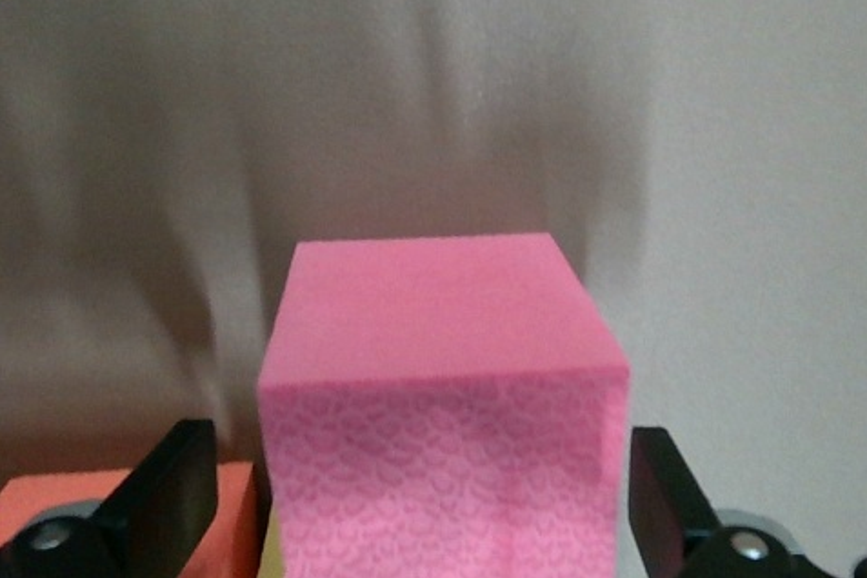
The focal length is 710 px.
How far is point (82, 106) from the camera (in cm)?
14.7
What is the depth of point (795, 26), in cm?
15.8
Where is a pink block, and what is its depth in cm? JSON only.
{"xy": [446, 378], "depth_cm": 10.8}
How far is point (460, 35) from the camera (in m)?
0.151
